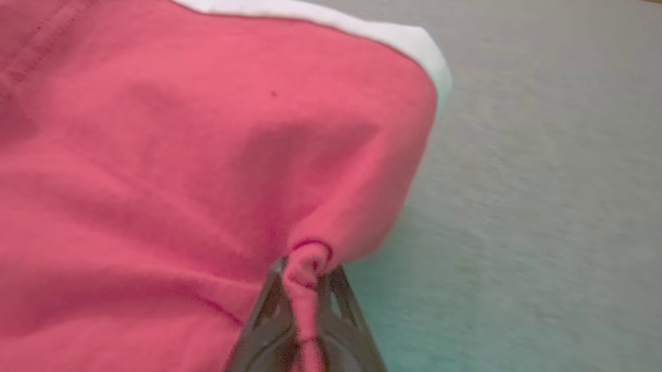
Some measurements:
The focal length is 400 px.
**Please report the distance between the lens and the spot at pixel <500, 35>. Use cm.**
That's 24.9 cm.

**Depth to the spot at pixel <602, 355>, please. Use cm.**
I'd say 12.8 cm.

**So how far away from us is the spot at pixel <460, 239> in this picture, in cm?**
Roughly 15.2 cm.

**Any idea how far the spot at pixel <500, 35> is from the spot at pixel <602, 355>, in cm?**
Around 18.7 cm.

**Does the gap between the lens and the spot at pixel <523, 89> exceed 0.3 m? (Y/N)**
N.

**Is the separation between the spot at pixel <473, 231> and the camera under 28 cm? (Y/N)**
Y.

